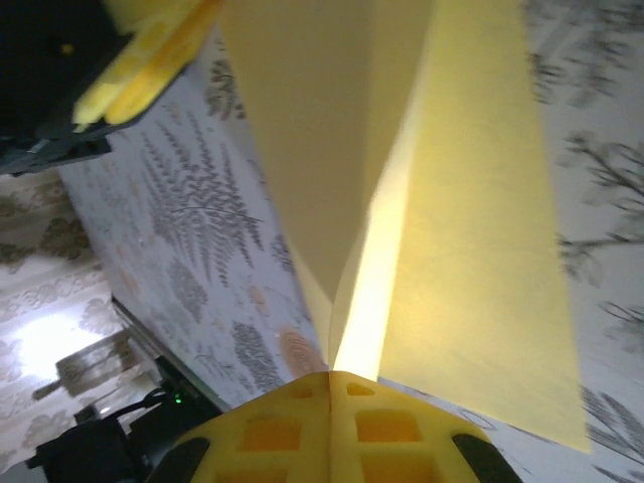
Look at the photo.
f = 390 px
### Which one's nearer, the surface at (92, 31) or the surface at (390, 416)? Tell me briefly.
Going with the surface at (390, 416).

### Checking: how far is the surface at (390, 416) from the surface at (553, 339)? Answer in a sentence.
It comes to 4.7 cm.

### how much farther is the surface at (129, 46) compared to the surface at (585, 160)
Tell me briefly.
Estimated 3.0 cm.

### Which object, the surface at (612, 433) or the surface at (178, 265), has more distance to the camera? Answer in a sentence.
That would be the surface at (178, 265).

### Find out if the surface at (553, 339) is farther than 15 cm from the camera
No

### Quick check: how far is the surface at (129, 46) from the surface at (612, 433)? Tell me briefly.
approx 15.1 cm

